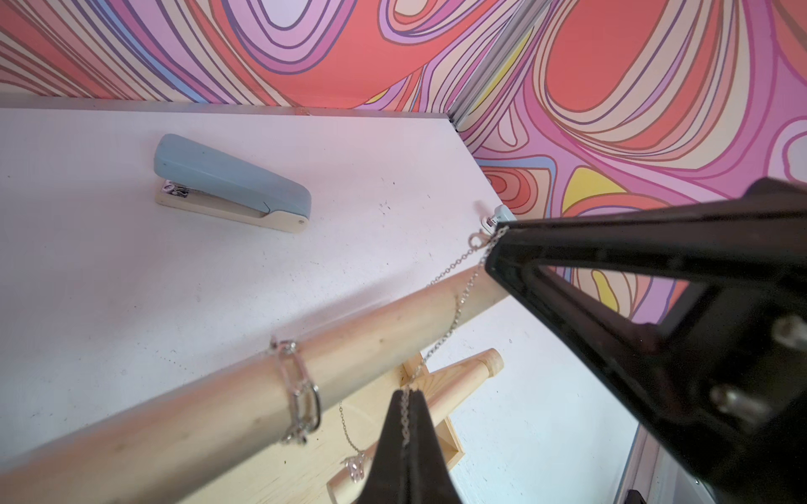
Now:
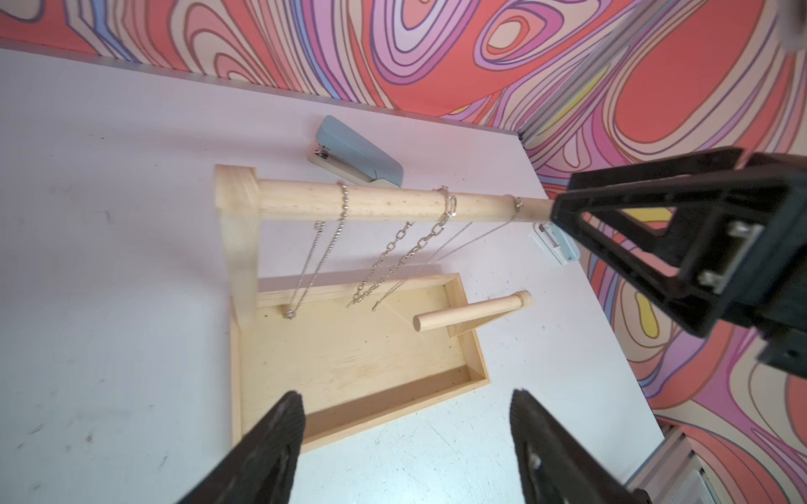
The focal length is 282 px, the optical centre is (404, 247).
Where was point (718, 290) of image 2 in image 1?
moved
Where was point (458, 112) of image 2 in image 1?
[375, 100]
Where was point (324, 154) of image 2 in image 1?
[181, 191]
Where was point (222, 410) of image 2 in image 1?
out of view
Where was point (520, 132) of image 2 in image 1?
[450, 114]
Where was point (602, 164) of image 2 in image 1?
[540, 142]
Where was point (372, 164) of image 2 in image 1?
[258, 194]
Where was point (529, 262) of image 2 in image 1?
hidden
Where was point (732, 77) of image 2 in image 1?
[661, 29]
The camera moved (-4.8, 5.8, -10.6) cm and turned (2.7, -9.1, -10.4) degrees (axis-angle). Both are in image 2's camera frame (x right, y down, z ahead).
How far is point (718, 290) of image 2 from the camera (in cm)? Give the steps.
Match in image 1: it moved, so can't triangulate
Depth ≈ 12.3 cm
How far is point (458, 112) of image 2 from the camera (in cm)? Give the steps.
Match in image 1: (375, 100)
Lens distortion: small, but non-square pixels can throw off triangulation
Depth ≈ 68.8 cm
